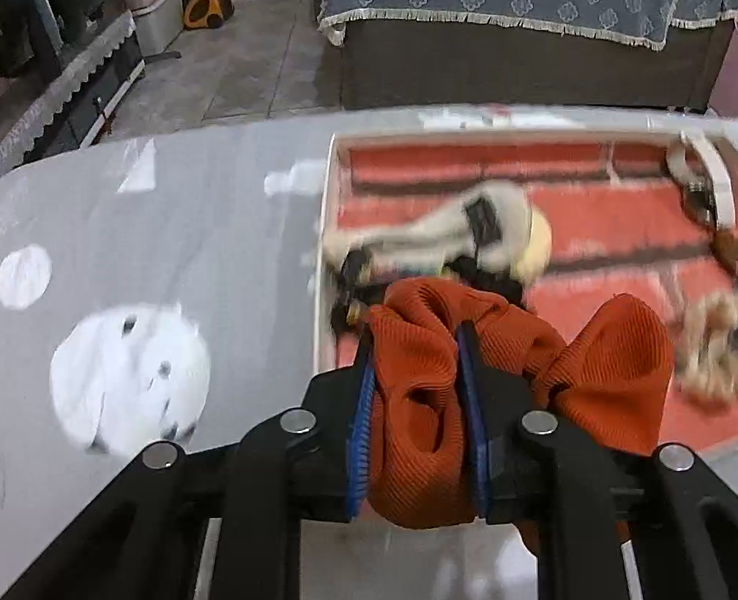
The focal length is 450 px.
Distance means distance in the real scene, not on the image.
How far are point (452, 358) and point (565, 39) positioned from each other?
1.633 metres

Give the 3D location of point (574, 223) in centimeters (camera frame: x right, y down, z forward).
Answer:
(13.3, -4.7, 26.9)

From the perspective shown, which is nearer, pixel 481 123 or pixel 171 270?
pixel 171 270

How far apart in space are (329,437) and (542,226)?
7.42 inches

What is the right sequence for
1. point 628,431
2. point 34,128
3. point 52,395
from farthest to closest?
1. point 34,128
2. point 52,395
3. point 628,431

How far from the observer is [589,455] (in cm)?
6.5

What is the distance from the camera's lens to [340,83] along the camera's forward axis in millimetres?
1829

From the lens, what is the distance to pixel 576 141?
0.952 feet

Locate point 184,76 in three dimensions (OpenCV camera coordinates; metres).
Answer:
(-0.997, -1.113, 2.017)

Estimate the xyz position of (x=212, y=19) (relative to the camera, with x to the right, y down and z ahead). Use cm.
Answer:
(-106.9, -174.4, 239.0)

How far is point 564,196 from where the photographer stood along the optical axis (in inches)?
11.16

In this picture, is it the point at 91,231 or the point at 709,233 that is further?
the point at 91,231

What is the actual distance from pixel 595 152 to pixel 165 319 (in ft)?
1.037

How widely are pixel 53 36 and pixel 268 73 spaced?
1.092 m

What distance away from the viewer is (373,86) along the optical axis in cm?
147.2

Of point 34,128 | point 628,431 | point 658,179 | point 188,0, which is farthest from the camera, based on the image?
point 188,0

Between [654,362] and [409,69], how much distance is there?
60.78 inches

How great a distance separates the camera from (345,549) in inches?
6.85

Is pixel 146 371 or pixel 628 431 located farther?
pixel 146 371

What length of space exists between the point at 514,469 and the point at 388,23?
148.7 centimetres

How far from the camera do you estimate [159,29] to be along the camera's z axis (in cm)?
212.9

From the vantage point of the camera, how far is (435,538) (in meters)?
0.174

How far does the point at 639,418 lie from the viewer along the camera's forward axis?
0.282 ft
